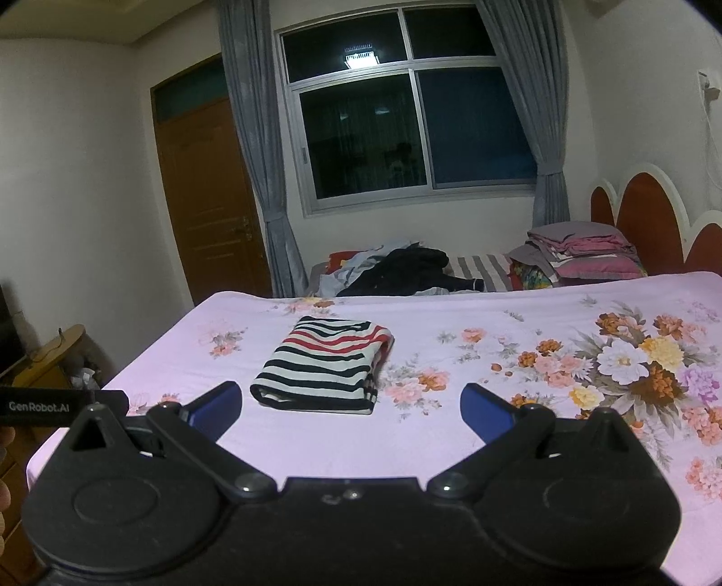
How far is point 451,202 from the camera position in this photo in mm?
2046

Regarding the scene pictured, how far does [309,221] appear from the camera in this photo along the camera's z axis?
89.42 inches

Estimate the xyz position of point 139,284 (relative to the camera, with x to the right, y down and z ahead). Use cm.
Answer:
(-163.5, -18.2, 218.4)

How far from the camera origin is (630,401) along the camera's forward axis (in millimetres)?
407

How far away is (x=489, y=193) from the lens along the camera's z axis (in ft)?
6.53

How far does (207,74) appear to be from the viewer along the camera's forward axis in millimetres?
1896

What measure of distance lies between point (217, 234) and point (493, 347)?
228.6cm

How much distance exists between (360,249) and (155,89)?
2207 millimetres

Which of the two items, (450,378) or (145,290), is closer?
(450,378)

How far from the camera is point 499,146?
1.88m

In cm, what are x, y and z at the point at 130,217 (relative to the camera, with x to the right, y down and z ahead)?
(-170.4, -69.5, 207.6)

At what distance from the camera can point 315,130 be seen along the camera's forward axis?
206.2 centimetres

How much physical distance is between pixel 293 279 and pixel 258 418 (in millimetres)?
1794

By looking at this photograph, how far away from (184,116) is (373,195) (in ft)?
5.28

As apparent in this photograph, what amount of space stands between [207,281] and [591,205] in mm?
2925

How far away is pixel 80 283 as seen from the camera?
1.64 meters

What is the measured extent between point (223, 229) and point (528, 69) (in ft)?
7.92

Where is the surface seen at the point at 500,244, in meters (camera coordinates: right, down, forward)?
(0.966, -0.426, 2.068)

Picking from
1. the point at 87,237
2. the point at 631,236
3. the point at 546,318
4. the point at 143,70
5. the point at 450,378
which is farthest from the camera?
the point at 143,70

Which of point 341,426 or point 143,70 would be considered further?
point 143,70

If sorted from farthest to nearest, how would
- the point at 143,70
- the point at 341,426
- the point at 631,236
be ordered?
the point at 143,70 → the point at 631,236 → the point at 341,426

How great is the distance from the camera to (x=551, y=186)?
1795 mm

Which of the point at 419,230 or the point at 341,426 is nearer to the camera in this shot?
the point at 341,426
